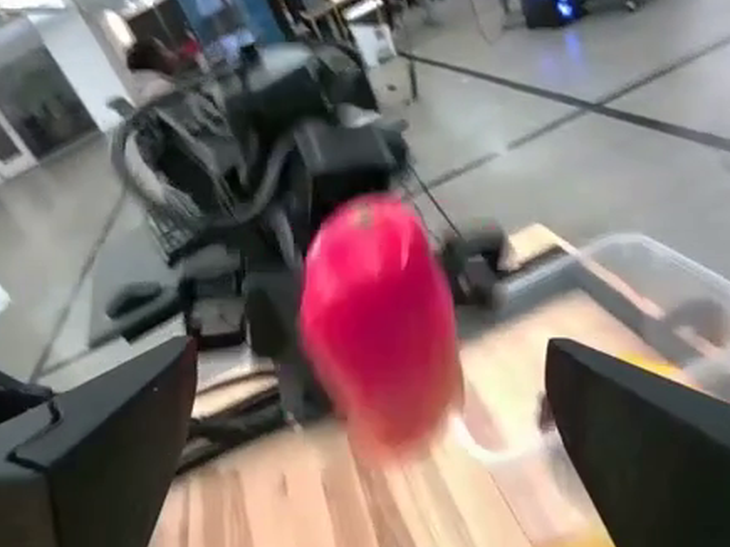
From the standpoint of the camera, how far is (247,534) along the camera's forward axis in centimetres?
61.4

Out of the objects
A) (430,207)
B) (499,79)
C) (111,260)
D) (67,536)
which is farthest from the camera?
(499,79)

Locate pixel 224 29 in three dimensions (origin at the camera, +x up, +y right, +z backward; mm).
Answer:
(515, -298, -1113)

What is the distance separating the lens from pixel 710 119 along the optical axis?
8.482ft

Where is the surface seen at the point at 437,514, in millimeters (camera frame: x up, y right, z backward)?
(-242, 71, -557)

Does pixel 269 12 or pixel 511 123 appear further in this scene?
pixel 511 123

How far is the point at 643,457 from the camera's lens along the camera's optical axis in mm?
82

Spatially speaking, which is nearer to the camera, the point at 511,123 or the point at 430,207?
the point at 430,207

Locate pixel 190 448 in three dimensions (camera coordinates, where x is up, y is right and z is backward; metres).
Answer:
(-0.247, -0.247, -0.752)

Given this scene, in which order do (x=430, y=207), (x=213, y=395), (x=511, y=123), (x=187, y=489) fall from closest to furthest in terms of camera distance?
(x=187, y=489), (x=213, y=395), (x=430, y=207), (x=511, y=123)

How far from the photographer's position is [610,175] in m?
2.536

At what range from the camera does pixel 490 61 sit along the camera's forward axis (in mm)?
4404

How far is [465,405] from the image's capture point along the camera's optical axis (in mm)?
655

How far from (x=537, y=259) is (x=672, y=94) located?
2.640 m

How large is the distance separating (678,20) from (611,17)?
24.82 inches

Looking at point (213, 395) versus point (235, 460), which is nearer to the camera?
point (235, 460)

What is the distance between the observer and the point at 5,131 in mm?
4843

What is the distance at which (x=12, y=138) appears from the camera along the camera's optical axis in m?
4.879

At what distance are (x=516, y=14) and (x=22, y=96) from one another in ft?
15.324

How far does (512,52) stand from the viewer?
4.357m

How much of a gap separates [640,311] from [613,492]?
23.56 inches

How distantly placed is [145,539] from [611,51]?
13.723 ft

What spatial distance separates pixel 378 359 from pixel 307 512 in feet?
1.714
